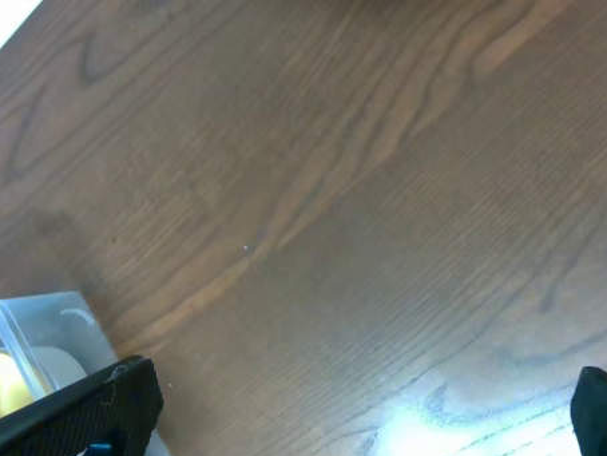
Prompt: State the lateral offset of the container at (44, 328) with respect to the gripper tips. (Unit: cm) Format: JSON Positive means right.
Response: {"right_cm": -28.8}

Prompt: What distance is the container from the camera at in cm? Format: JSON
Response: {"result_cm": 39.0}

